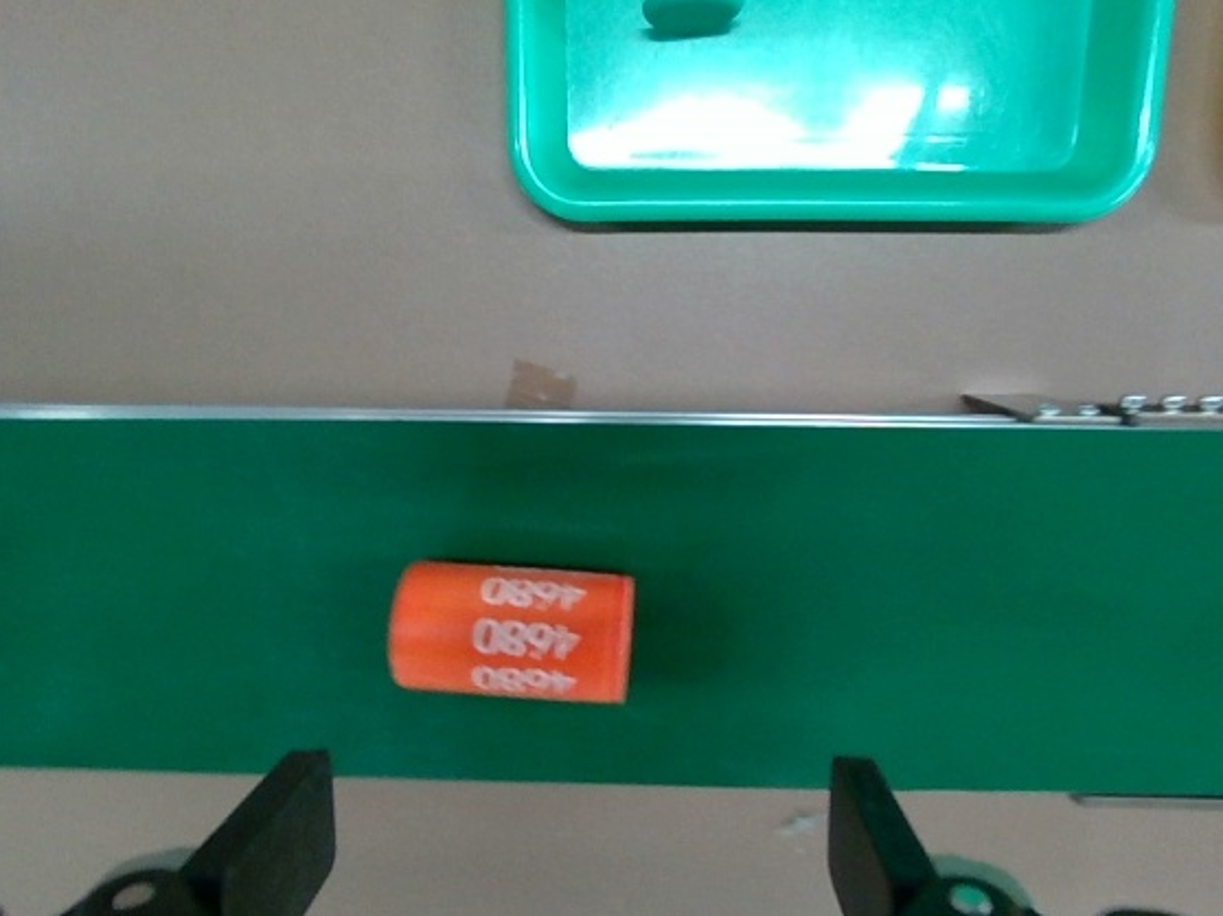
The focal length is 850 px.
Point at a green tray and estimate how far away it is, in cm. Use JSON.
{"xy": [963, 82], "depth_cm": 34.5}
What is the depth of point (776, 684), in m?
0.330
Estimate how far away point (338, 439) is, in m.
0.315
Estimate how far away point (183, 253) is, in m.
0.371
